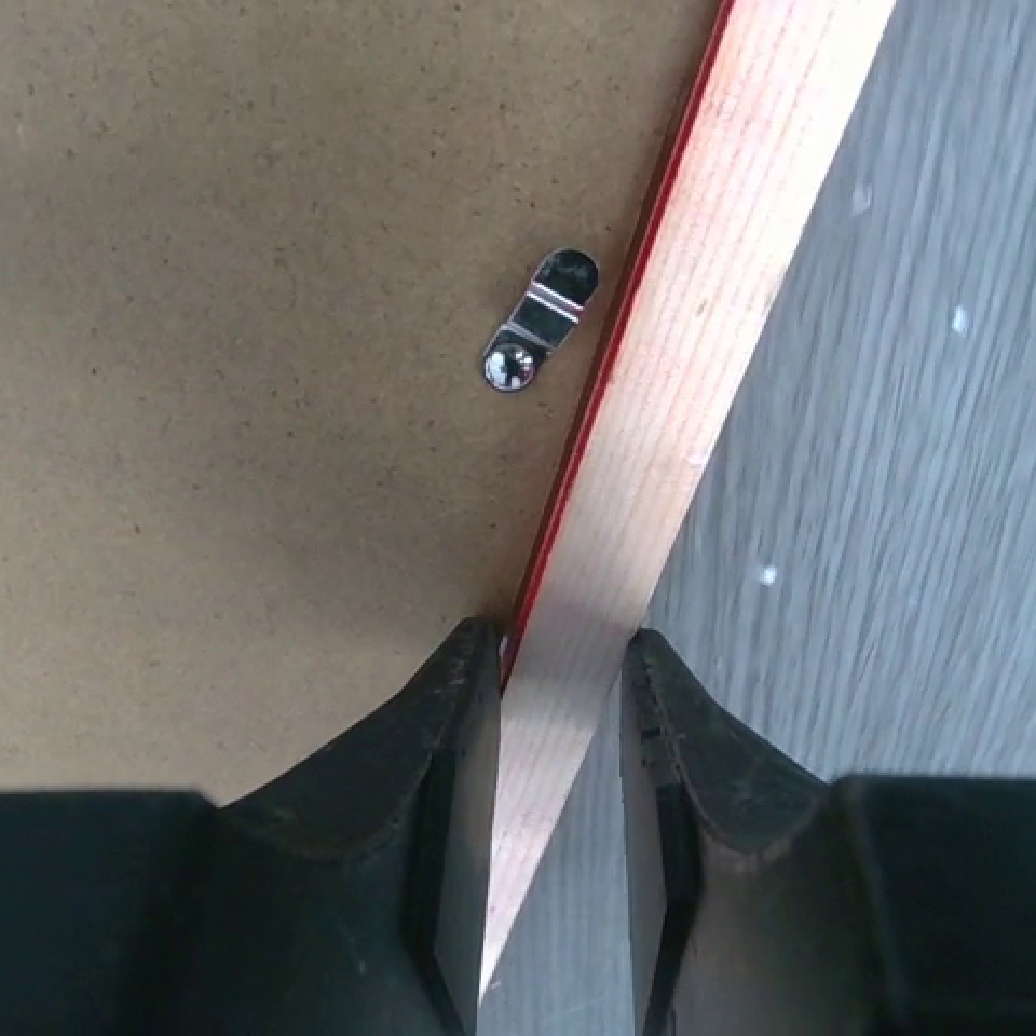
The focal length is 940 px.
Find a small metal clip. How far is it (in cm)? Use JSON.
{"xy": [566, 279], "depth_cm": 12.5}
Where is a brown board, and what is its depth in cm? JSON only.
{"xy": [102, 475], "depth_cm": 14.2}
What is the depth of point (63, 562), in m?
0.150
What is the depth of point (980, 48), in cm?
11.3
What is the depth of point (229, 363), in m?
0.133
